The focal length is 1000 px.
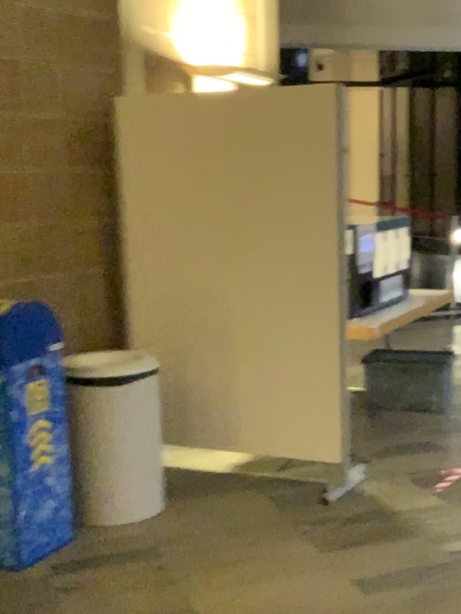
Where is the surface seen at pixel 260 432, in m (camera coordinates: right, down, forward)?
(0.15, 0.62, 4.88)

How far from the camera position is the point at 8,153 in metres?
4.69

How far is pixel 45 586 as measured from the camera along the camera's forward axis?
3.85 meters

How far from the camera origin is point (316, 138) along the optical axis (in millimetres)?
4654

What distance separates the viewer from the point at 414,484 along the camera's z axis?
15.9 feet

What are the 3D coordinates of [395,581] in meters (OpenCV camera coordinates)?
(0.63, 1.04, 3.71)

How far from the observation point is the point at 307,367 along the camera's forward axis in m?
4.79

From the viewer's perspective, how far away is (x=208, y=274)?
493 centimetres

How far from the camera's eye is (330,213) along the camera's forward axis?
471cm

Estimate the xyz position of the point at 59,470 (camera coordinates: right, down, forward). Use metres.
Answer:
(-0.70, 0.68, 4.17)

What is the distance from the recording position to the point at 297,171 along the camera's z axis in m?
4.70

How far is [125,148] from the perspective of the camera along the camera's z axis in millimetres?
5026
